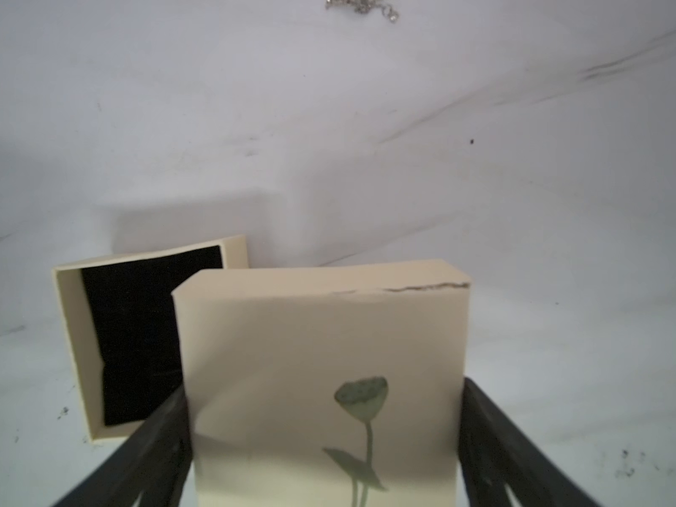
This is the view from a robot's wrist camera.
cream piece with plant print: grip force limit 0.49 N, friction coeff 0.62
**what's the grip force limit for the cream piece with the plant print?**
0.49 N

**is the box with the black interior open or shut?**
It's open, with its black inside showing.

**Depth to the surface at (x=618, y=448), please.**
6.7 in.

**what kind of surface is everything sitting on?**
A white, marble-look surface with grey veins and a few dark specks.

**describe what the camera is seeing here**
A gripper's dark fingers are around a cream box piece with a green plant print, with an open cream box with a black interior behind it and a bit of silver chain at the top edge, all over a white marbled surface.

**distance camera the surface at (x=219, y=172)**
About 6.0 in.

